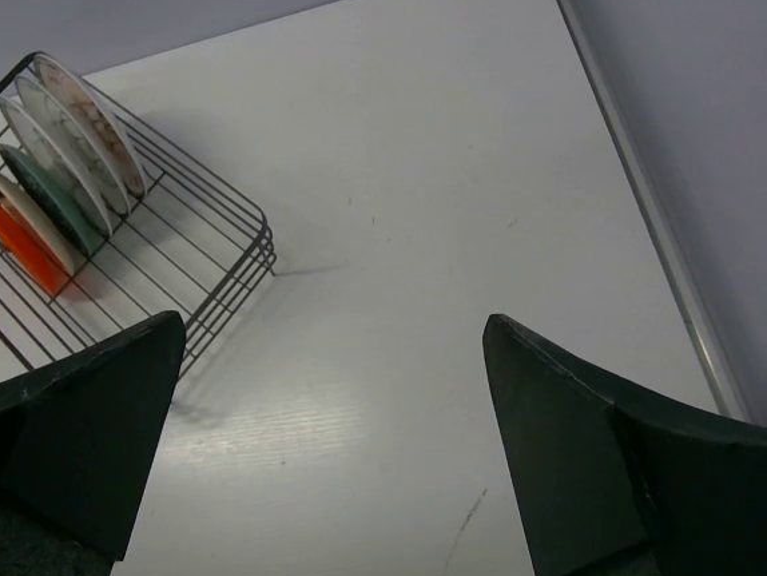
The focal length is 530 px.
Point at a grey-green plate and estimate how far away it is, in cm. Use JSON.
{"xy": [43, 189], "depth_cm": 52.0}
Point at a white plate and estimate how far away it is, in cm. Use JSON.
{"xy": [62, 82], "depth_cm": 52.8}
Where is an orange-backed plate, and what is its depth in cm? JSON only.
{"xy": [6, 227], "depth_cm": 51.4}
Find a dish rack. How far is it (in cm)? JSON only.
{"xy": [193, 251], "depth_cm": 60.1}
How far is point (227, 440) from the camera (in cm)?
52.6
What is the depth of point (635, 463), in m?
0.07
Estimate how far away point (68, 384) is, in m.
0.09
